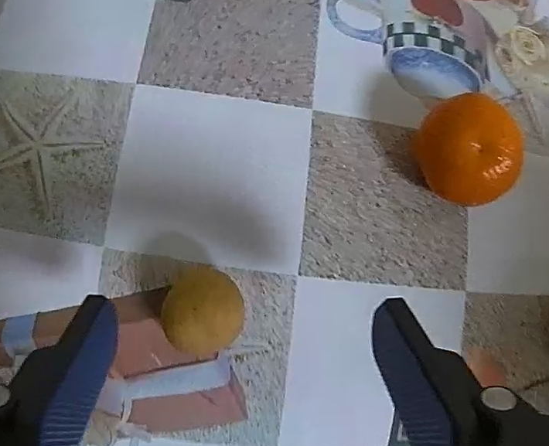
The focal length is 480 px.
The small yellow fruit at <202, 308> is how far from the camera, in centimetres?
13.4 centimetres
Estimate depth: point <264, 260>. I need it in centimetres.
16.0 centimetres
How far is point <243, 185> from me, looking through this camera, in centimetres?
16.3 centimetres
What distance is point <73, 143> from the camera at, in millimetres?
156 millimetres
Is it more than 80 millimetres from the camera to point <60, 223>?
Yes
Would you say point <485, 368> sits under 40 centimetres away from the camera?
Yes
